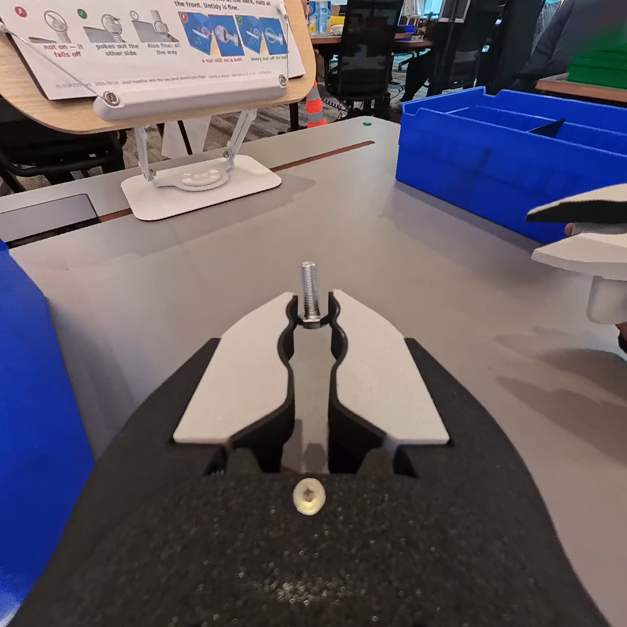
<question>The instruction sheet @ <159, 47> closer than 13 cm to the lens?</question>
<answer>No.</answer>
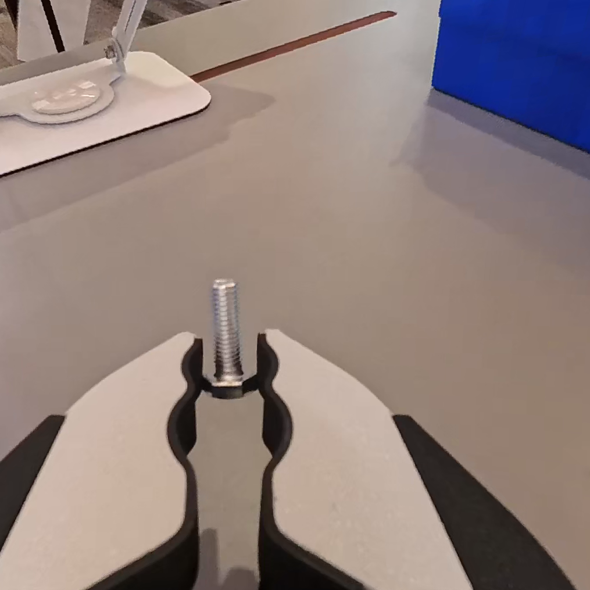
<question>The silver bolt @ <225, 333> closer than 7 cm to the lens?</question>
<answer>No.</answer>
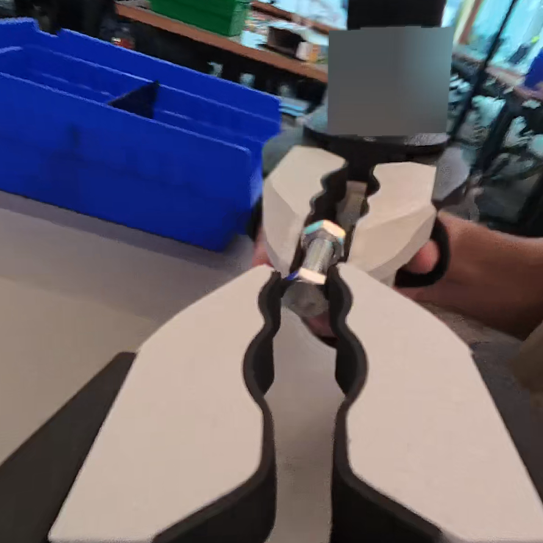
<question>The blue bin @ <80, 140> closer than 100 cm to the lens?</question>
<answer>Yes.</answer>
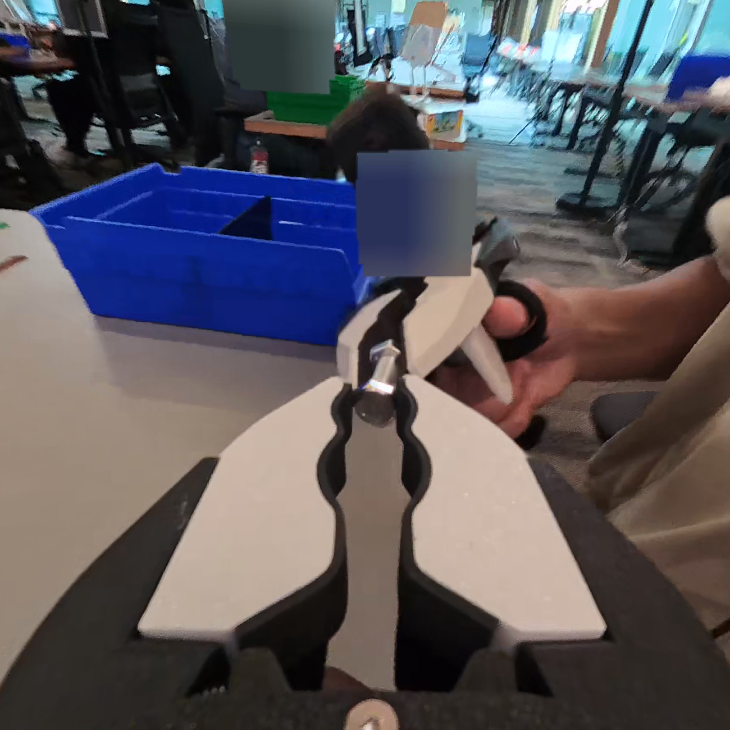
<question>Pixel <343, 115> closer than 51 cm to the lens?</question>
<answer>Yes.</answer>
